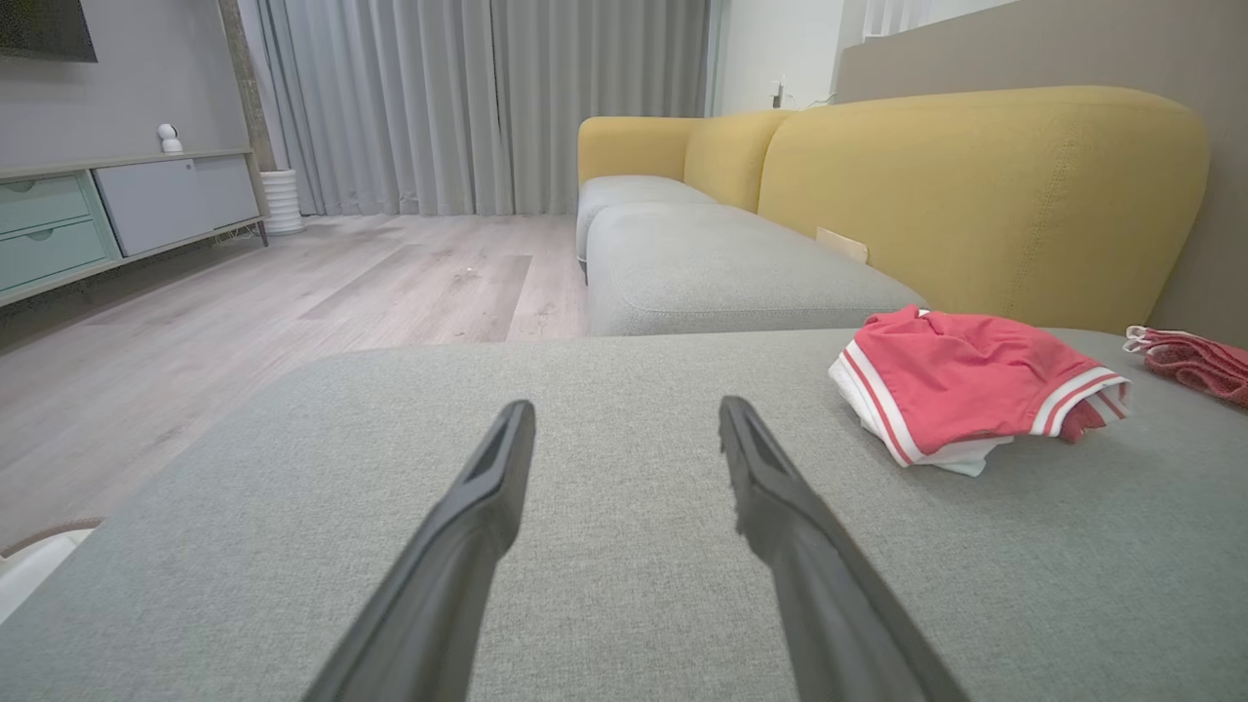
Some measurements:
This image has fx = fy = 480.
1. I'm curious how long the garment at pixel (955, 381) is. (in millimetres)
216
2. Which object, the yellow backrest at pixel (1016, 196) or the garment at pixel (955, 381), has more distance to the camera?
yellow backrest
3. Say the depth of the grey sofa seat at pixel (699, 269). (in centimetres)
84.7
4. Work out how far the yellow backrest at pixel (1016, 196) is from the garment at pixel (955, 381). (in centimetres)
60.4
